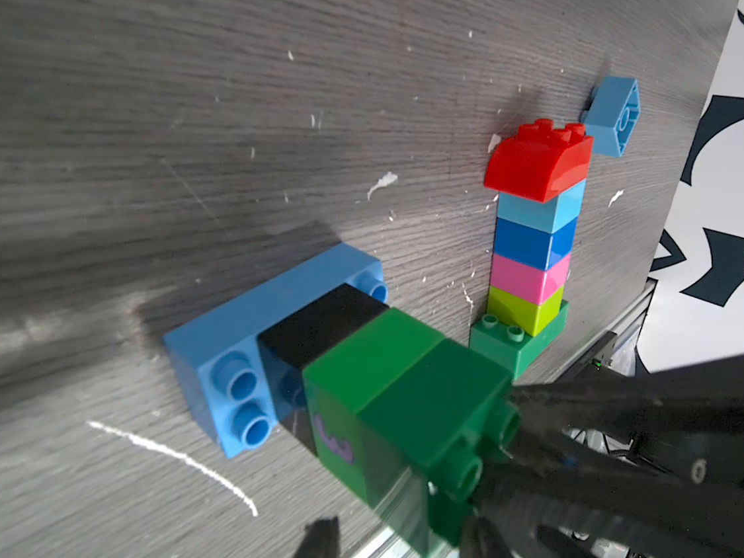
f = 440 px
1. If both were the same real size, which would look bigger in the photo: the light blue brick at (552, 214) or the green brick at (363, 365)?
1: the green brick
2: the light blue brick
1
2. Explaining to a person looking back at the camera: is the green brick at (363, 365) on their right or left relative to the light blue brick at (552, 214)?
1: left
2: right
2
3. If the robot shifts sideways to the camera's left, does it go toward or away from the light blue brick at (552, 214)?
1: away from
2: toward
1
